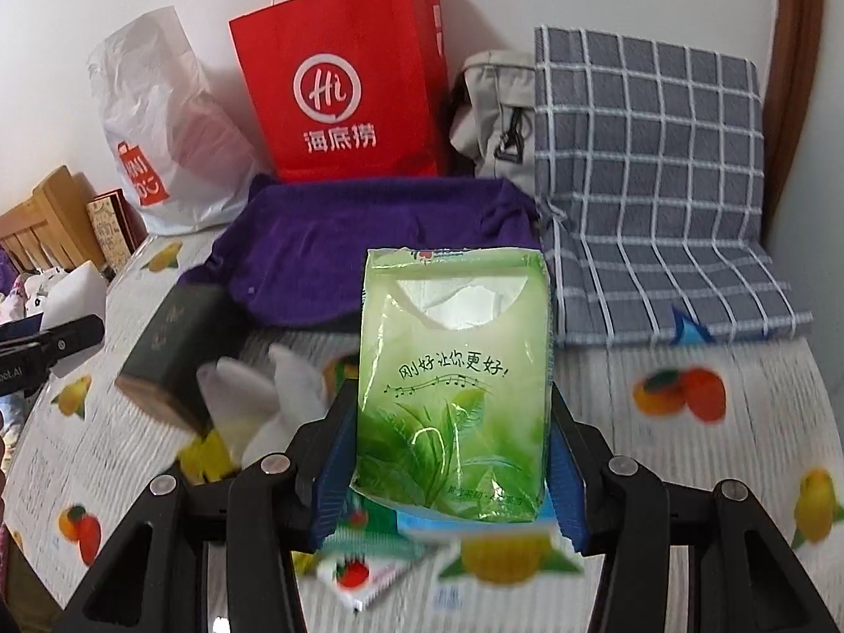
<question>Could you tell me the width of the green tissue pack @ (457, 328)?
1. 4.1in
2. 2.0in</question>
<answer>2</answer>
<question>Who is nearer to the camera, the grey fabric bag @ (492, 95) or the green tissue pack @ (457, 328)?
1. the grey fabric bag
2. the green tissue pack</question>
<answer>2</answer>
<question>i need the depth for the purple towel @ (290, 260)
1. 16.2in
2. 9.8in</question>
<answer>1</answer>
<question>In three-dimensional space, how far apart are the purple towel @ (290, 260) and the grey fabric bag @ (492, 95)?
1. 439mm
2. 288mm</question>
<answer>2</answer>
